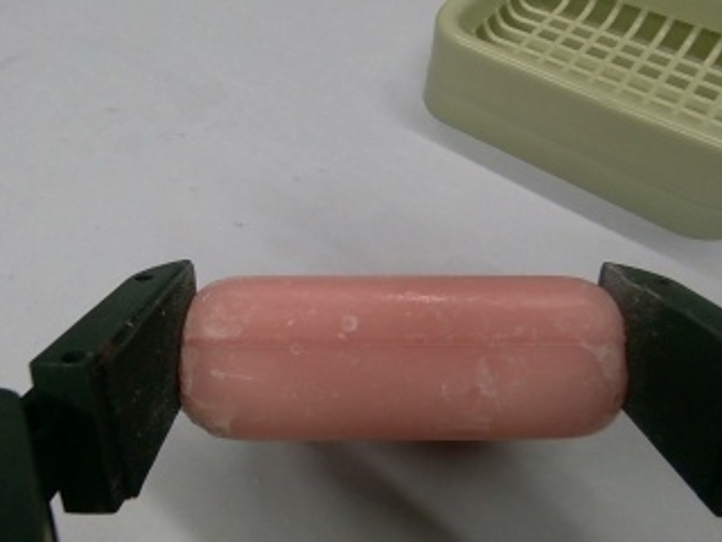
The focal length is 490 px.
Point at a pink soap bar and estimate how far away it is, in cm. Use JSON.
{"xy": [328, 357], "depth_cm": 7.9}
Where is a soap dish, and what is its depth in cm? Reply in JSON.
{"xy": [635, 114], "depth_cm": 14.1}
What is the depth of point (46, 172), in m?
0.186
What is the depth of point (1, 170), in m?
0.188
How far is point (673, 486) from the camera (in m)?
0.118
